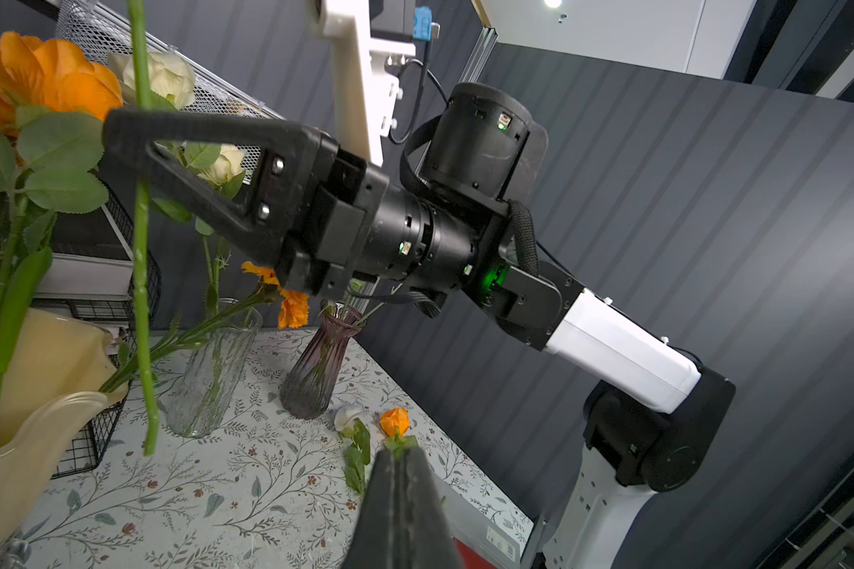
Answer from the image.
Prompt: How much should the hand move in the plane perpendicular to the gripper's axis to point right at the stem at pixel (x=19, y=206)? [centimetres] Round it.
Response: Translate 28 centimeters left and 3 centimeters up.

Prompt: Is the separation between the yellow vase and the tool tip below 20 centimeters?
Response: No.

Prompt: Tell me how much farther the gripper must advance to line up with the stem at pixel (x=19, y=206). [centimetres] Round it.
Response: It's 17 centimeters.

